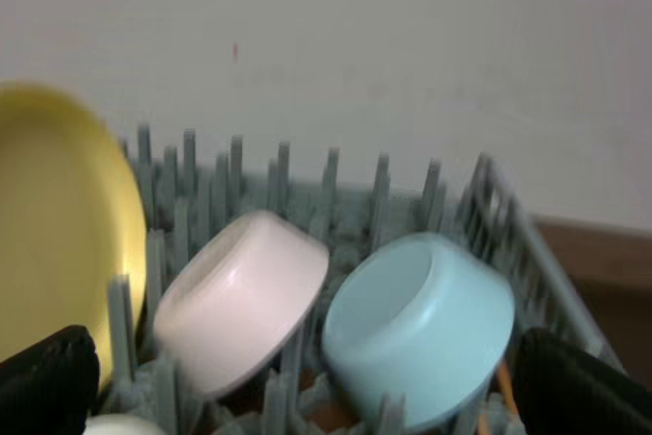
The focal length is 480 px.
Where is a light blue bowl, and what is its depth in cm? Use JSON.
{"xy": [417, 330], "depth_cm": 23.7}
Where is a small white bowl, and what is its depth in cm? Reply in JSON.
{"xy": [242, 294], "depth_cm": 25.0}
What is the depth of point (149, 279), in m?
0.334
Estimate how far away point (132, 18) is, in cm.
59.7
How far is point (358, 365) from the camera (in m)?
0.251
